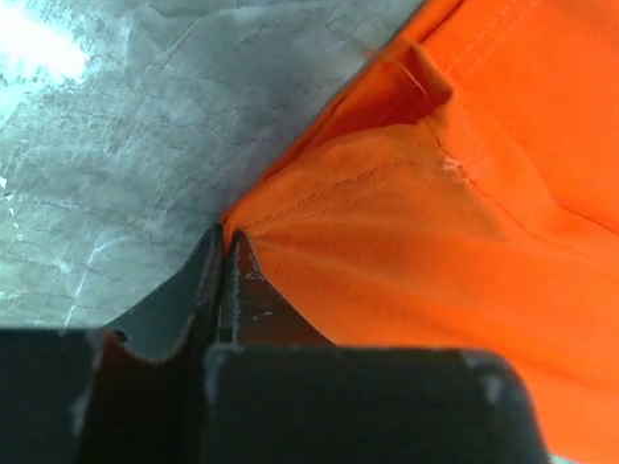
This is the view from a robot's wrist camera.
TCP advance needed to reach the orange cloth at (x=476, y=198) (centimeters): 0.8
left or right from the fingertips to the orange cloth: right
